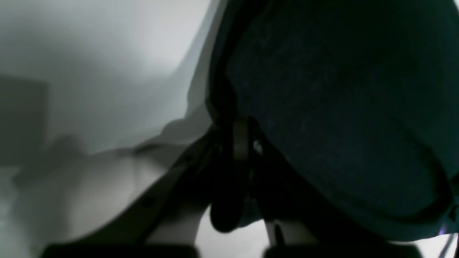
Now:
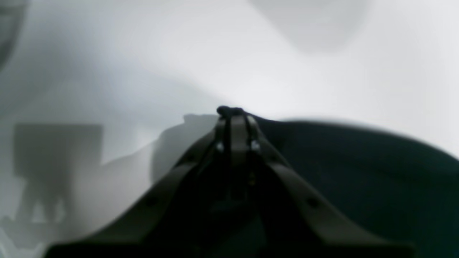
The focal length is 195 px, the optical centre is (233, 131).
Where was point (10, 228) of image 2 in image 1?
out of view
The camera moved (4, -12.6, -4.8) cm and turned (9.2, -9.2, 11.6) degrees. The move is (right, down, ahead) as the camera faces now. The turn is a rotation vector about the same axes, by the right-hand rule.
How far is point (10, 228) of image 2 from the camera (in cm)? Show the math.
In image 1: out of view, so can't triangulate
Estimated depth: about 12.5 cm
